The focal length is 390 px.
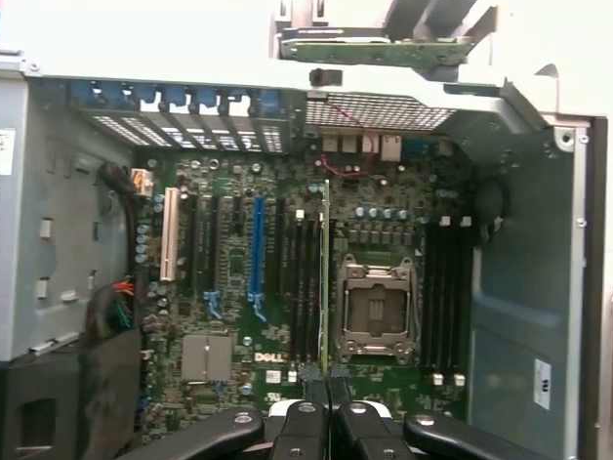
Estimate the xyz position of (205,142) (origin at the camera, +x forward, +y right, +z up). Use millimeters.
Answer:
(338, -89, 77)

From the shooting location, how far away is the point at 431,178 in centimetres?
37.4

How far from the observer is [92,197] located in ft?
0.97

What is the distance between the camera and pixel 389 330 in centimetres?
36.5

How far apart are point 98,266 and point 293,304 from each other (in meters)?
0.17

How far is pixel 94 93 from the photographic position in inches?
9.99

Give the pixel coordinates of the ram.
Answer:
(325, 279)

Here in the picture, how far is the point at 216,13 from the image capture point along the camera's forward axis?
0.39 metres

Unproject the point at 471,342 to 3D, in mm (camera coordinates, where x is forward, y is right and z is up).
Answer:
(362, 157, -107)

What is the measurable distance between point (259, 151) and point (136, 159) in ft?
0.39

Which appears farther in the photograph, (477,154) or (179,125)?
(477,154)

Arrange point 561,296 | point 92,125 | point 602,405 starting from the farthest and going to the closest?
point 92,125 → point 561,296 → point 602,405

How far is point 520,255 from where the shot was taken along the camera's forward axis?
0.30m

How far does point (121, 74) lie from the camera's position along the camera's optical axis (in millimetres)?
218

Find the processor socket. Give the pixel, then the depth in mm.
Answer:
[375,308], 365 mm

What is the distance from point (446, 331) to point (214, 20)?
1.268ft

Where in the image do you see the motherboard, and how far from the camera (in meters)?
(237,316), 0.363 meters

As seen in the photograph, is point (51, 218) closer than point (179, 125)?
Yes

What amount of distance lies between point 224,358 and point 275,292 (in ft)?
0.25

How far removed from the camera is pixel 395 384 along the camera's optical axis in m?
0.36
